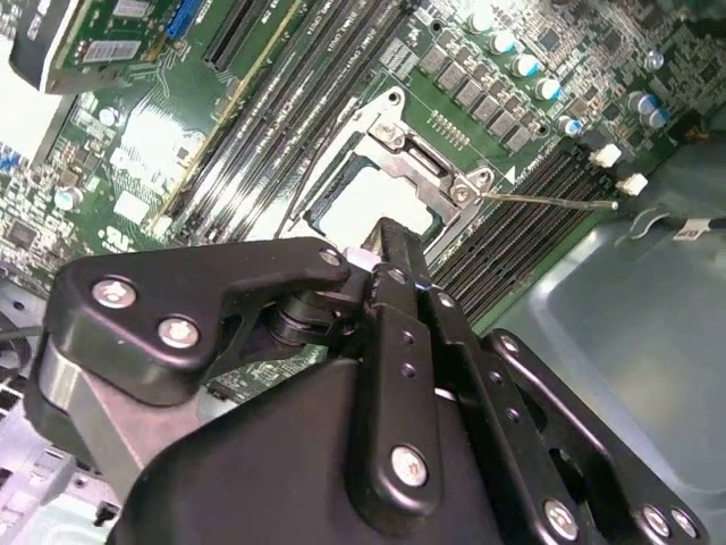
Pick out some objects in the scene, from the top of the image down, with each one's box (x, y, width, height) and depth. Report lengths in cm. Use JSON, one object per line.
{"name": "green expansion card", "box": [0, 0, 726, 327], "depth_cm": 19.9}
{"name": "black RAM slot", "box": [203, 0, 65, 72], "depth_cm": 17.6}
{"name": "cylindrical capacitor", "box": [467, 2, 26, 32], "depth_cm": 17.8}
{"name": "cylindrical capacitor", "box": [488, 30, 27, 24], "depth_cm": 18.2}
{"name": "cylindrical capacitor", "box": [643, 50, 22, 23], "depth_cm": 19.3}
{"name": "cylindrical capacitor", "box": [510, 53, 30, 24], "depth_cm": 18.6}
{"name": "cylindrical capacitor", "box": [534, 78, 28, 22], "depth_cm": 19.0}
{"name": "cylindrical capacitor", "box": [627, 91, 31, 25], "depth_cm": 19.4}
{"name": "cylindrical capacitor", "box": [98, 107, 22, 20], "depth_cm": 19.5}
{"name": "cylindrical capacitor", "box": [640, 108, 30, 21], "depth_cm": 19.6}
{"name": "cylindrical capacitor", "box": [558, 116, 26, 21], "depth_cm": 19.8}
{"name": "black RAM slot", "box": [434, 141, 180, 180], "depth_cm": 23.2}
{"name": "white connector", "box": [590, 143, 33, 25], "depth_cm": 19.4}
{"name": "white connector", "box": [616, 174, 33, 22], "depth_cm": 20.0}
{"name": "cylindrical capacitor", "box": [53, 187, 30, 24], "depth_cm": 20.4}

